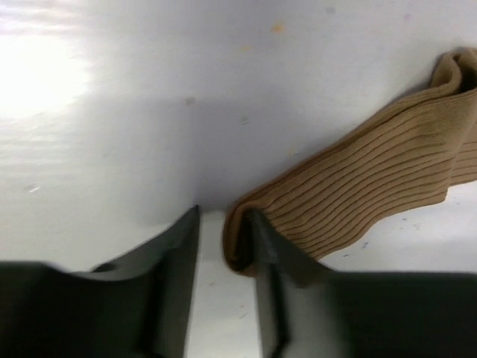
What's the left-right separation from the fingertips to the tan-brown ribbed sock? Answer in millimeters. Leave out the unit. Positive means left. -95
Give the depth of the tan-brown ribbed sock relative to the camera. Answer in millimeters. Leave out the unit. 162
